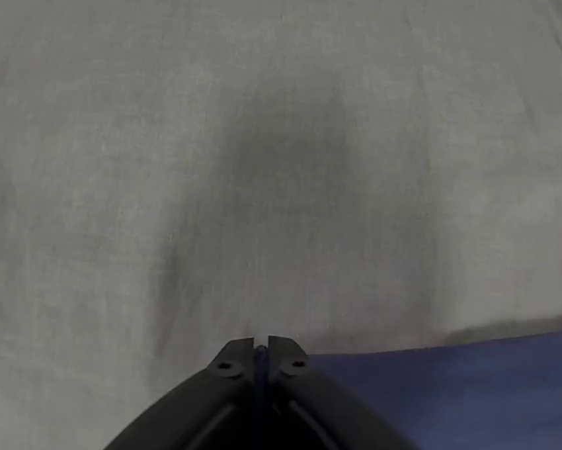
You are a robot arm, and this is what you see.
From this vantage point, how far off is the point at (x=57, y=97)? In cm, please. 15.5 cm
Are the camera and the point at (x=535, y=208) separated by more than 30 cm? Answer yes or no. No
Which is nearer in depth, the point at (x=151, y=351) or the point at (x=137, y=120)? The point at (x=151, y=351)
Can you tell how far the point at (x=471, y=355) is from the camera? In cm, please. 13.4 cm
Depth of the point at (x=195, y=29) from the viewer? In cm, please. 17.0 cm
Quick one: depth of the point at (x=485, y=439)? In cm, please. 11.9 cm
